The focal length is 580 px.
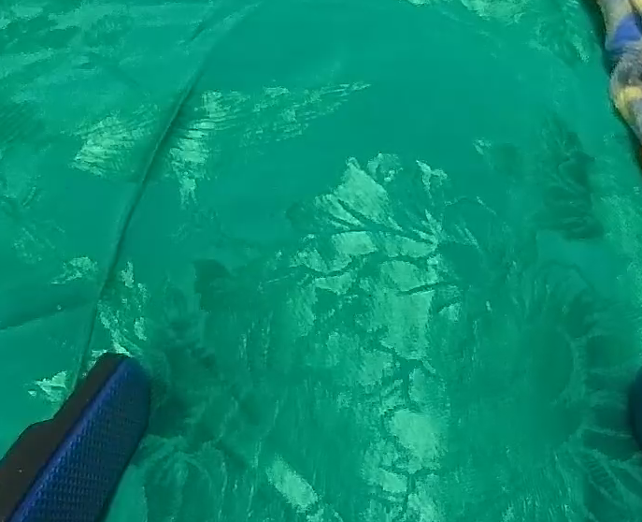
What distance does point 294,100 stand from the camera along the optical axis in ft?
0.49

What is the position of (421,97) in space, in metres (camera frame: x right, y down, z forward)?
(0.027, -0.044, 0.149)

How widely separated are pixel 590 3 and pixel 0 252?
21.5 centimetres

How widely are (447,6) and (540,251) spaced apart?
108 mm

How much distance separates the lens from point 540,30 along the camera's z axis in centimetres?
17.4

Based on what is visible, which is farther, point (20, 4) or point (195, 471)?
point (20, 4)

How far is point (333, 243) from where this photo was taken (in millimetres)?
119

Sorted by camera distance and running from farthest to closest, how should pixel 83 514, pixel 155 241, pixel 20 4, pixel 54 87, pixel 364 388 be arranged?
pixel 20 4 → pixel 54 87 → pixel 155 241 → pixel 364 388 → pixel 83 514

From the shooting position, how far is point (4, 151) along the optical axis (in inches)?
5.47

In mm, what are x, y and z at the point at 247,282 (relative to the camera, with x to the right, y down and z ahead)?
(-15, 4, 113)

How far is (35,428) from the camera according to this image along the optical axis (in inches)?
3.16

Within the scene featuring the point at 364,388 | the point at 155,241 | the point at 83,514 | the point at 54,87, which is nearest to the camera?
the point at 83,514

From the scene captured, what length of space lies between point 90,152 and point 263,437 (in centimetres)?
8.6

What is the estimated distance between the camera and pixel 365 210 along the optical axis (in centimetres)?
12.4

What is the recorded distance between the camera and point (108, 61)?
16.3 cm

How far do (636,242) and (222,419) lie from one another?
0.314ft

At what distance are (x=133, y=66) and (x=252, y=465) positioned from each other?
0.12m

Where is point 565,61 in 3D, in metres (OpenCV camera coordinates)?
(0.076, -0.062, 0.162)

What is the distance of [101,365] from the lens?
9.3 cm

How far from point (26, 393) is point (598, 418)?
4.12 inches

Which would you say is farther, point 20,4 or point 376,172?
point 20,4

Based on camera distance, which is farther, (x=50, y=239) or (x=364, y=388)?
(x=50, y=239)

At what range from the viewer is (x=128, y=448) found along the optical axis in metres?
0.09
